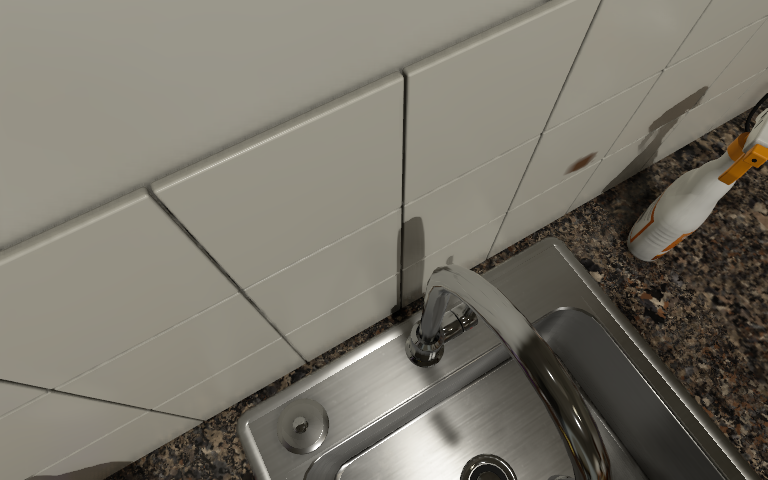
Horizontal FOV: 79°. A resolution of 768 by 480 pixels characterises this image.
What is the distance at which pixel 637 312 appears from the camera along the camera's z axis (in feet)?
2.16

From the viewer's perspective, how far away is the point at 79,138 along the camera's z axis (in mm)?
196

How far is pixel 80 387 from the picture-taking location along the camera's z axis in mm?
356

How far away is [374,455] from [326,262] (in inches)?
18.48

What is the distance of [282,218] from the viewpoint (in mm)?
312

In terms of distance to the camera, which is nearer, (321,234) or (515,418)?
(321,234)

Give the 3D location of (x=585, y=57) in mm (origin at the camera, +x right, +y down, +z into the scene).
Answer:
(153, -139, 351)

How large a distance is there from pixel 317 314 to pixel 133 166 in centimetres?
30.5

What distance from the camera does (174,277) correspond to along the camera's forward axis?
302mm

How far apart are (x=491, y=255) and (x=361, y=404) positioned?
0.28 metres

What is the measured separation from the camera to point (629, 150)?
0.62m

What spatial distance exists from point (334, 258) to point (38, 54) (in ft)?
0.89

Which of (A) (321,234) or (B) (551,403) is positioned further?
(A) (321,234)

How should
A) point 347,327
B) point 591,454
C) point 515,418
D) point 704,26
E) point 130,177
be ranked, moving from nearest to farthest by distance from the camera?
point 130,177
point 591,454
point 704,26
point 347,327
point 515,418

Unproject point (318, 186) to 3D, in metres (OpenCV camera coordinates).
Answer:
(-0.043, -0.035, 0.304)

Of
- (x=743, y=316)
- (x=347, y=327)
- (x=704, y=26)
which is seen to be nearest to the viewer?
(x=704, y=26)

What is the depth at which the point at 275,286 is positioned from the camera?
1.283 ft

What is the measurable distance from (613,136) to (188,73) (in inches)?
19.31

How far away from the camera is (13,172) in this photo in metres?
0.19

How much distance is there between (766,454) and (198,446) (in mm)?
717

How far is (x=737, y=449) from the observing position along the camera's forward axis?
0.58 meters

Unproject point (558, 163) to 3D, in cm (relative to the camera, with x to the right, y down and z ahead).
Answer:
(19.4, -8.5, 51.4)

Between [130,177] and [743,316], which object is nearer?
[130,177]
